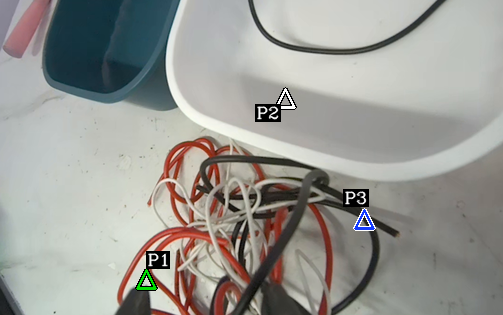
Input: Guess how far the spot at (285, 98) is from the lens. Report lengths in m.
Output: About 0.209 m.
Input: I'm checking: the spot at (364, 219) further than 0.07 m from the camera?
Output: Yes.
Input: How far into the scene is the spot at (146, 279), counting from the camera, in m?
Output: I'd estimate 0.242 m.
